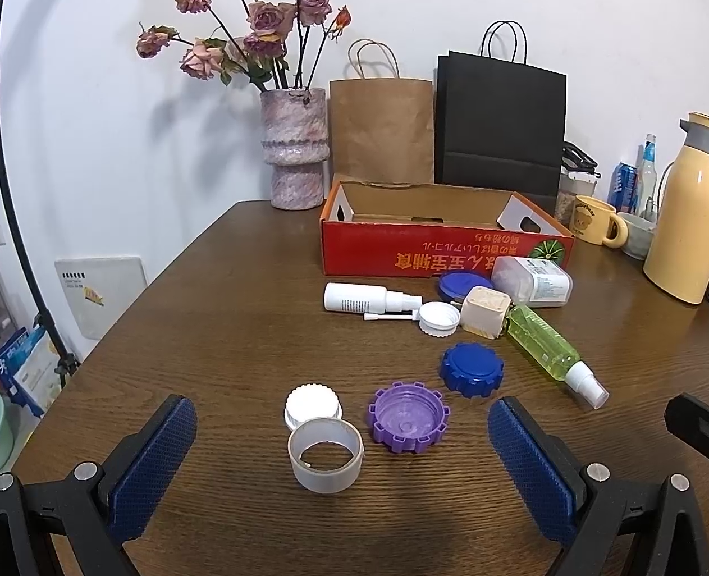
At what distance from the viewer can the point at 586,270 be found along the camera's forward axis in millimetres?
456

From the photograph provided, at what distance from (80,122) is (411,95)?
85.8 centimetres

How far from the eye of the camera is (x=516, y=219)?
539 millimetres

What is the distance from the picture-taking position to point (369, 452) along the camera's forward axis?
0.210 m

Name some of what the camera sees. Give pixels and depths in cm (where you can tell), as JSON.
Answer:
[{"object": "purple cap", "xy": [408, 416], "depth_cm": 22.0}, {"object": "white ring cap", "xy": [325, 462]}]

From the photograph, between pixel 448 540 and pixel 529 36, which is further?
pixel 529 36

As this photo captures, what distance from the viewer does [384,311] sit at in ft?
1.112

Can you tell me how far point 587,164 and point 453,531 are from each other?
2.348 feet

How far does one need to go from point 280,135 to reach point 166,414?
582 mm

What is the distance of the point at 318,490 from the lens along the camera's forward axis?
7.10 inches

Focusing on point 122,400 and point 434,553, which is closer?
point 434,553

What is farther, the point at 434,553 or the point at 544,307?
the point at 544,307

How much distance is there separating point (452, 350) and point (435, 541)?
15.8 centimetres

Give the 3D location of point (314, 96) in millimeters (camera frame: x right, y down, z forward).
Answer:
(-70, -344, 552)

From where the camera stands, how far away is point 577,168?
57.6cm

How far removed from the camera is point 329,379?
270mm

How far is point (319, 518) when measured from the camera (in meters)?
0.167

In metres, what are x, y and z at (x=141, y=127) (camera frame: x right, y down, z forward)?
(-0.518, -0.399, 0.664)
